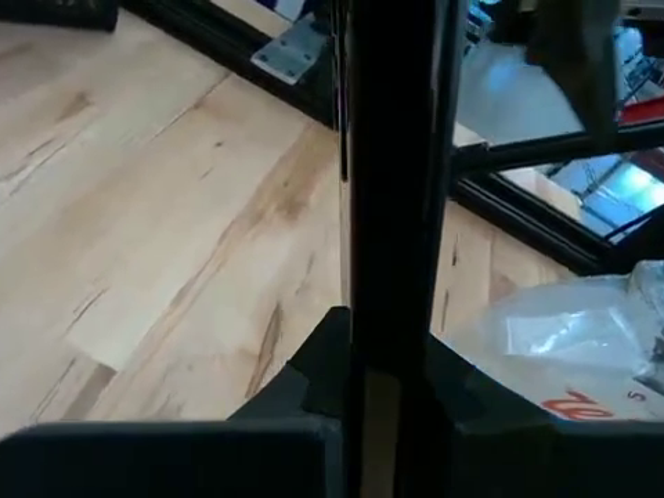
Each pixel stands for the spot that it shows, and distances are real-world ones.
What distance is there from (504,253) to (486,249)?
0.023 metres

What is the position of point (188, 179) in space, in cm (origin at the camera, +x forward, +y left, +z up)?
(33.8, 10.8, 5.3)

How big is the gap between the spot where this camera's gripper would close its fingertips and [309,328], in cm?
20.5

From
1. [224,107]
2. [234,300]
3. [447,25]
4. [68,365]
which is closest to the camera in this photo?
[447,25]

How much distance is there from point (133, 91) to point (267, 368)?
25.7 centimetres

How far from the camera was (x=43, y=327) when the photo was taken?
0.239m

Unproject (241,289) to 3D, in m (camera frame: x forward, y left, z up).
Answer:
(0.304, 0.062, -0.028)

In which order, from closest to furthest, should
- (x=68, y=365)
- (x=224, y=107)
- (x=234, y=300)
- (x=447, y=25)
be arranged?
(x=447, y=25), (x=68, y=365), (x=234, y=300), (x=224, y=107)

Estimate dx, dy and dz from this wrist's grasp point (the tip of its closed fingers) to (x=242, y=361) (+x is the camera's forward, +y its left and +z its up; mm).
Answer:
(168, 65, -50)

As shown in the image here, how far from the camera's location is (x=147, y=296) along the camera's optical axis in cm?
27.4

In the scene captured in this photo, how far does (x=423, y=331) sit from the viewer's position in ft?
0.218

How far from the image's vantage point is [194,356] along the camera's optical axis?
267mm

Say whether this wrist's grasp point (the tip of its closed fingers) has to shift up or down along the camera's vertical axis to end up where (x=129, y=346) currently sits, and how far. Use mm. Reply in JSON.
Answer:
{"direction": "down", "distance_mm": 36}

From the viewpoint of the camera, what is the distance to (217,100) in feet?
1.340

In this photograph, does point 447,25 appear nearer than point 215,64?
Yes

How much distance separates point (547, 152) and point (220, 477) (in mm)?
441

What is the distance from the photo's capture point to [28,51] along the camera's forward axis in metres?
0.349

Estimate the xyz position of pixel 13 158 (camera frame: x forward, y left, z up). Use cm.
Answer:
(28.6, 20.6, 5.8)

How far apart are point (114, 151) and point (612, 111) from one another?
31.4 centimetres

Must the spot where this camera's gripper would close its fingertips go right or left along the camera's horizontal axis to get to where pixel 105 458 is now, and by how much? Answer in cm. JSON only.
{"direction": "left", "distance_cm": 2.7}

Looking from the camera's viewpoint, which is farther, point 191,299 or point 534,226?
point 534,226

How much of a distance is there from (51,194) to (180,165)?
0.091 metres

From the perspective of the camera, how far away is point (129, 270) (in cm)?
27.8

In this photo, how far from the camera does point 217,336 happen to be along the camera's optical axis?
28.0cm

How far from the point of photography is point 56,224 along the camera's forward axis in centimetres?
27.3

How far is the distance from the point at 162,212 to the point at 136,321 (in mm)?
83
